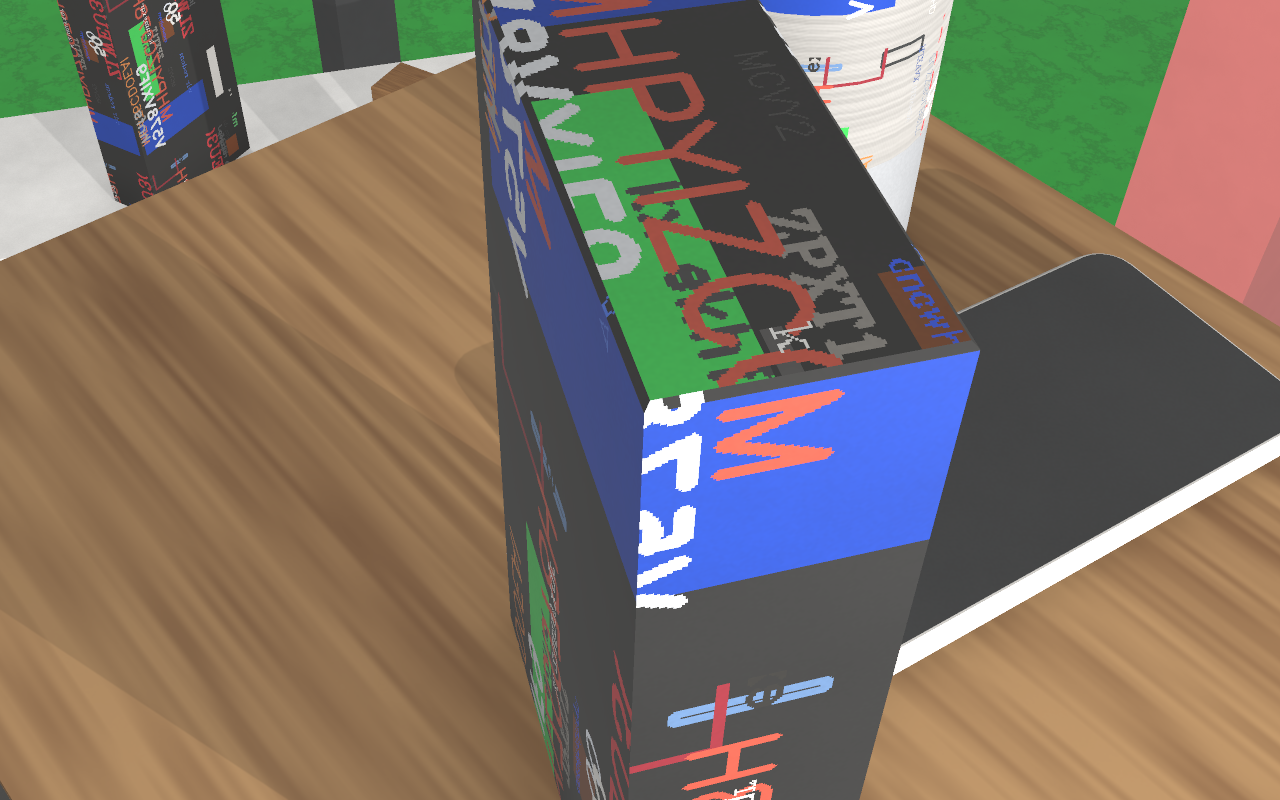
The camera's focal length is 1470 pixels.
- the depth at the spot at <360, 231>?
(A) 3 in (B) 7 in (C) 33 in (D) 16 in
- D
- Report the point-to-point distance between the spot at <127, 631> and the spot at <210, 165>.
(A) 62 in (B) 30 in
- B
- So how far away from us is the spot at <1203, 565> in this picture?
(A) 13 in (B) 6 in
- A
- Which has the larger depth value, the spot at <662, 550> or the spot at <210, 165>?
(A) the spot at <662, 550> (B) the spot at <210, 165>
- B
- What depth would a depth sensor at the camera report for the spot at <127, 631>?
(A) 45 in (B) 23 in (C) 12 in (D) 87 in
- C
